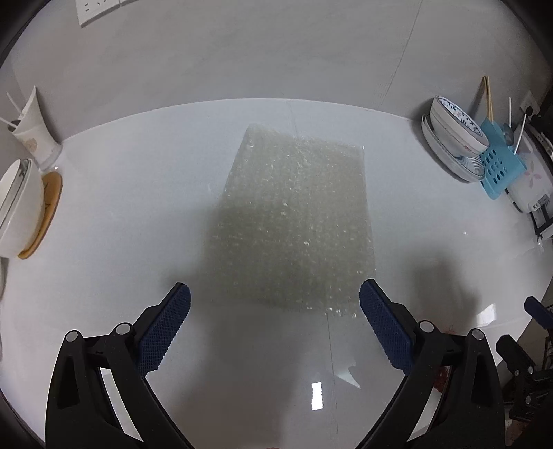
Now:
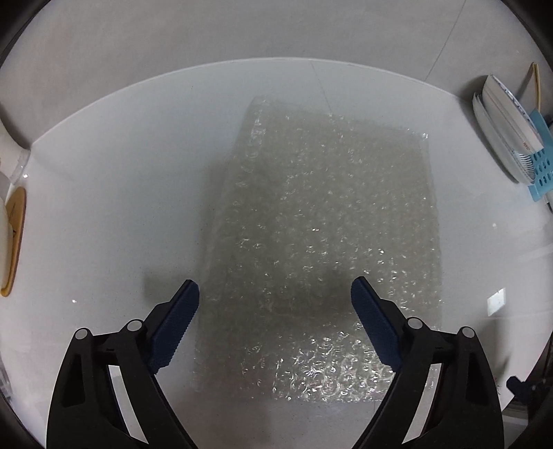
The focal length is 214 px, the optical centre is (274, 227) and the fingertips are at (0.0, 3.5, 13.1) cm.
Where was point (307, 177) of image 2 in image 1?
[281, 186]
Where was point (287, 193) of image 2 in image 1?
[266, 200]
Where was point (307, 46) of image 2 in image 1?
[286, 90]
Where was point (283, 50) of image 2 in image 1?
[269, 93]
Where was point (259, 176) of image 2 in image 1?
[249, 189]
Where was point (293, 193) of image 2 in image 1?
[270, 199]
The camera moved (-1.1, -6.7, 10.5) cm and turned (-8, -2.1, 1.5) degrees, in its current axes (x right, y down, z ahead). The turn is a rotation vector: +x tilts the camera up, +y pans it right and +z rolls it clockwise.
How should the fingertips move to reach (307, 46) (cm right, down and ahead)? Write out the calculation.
Match in image 1: (286, 90)
Lens distortion: too large to triangulate
Depth ≈ 18.7 cm
Right of the camera ≈ 4.0 cm
Down from the camera ≈ -21.9 cm
Offset = (right, down, depth) − fingertips = (4.0, -21.9, 18.7) − (0.0, 3.5, 13.1) = (4.0, -25.4, 5.6) cm
Would the fingertips close on that exact spot? no
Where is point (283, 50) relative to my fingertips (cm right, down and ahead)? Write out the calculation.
Match in image 1: (269, 93)
Lens distortion: large, but it has little effect on this depth
Corrected for the turn = (269, 93) rotated by (8, 2.1, -1.5) degrees = (272, 47)
Shift in x = 272 − 283 = -11 px
Pixels from centre = 272 − 274 = -2 px
Depth = (focal length × move right − pixels from centre × move ahead) ÷ shift = (214 × (-1.1) − (-2) × 10.5) ÷ (-11) = (-235.4 − (-21)) ÷ (-11) = -214.4 ÷ (-11) = 19.5 cm
Right of the camera ≈ 1.1 cm
Down from the camera ≈ -21.8 cm
Offset = (right, down, depth) − fingertips = (1.1, -21.8, 19.5) − (0.0, 3.5, 13.1) = (1.1, -25.3, 6.4) cm
Would the fingertips close on that exact spot? no
